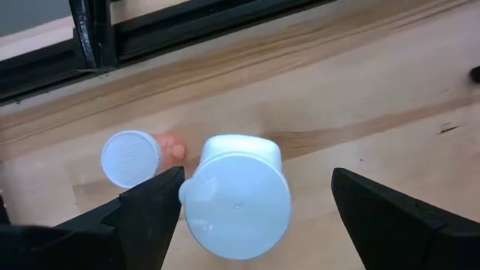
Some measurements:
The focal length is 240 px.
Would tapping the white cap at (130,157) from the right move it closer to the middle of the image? no
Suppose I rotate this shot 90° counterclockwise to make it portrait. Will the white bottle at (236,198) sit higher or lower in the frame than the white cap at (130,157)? higher
